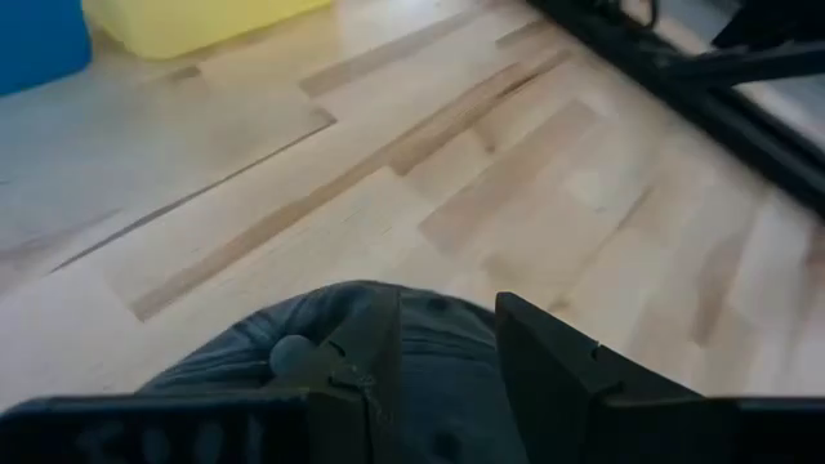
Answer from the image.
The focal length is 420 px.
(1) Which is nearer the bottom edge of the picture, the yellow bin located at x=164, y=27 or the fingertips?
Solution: the fingertips
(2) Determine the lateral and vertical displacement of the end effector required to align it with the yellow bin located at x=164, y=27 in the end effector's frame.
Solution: 0.162 metres left, then 0.089 metres up
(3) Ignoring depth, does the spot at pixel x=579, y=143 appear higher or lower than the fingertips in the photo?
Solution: higher
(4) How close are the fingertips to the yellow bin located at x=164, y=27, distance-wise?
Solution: 0.258 metres
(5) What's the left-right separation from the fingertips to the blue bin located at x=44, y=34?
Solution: 0.202 metres left
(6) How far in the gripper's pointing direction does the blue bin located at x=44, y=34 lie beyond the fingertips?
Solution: 0.139 metres
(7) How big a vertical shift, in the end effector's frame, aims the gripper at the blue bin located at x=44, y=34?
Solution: 0.081 metres up
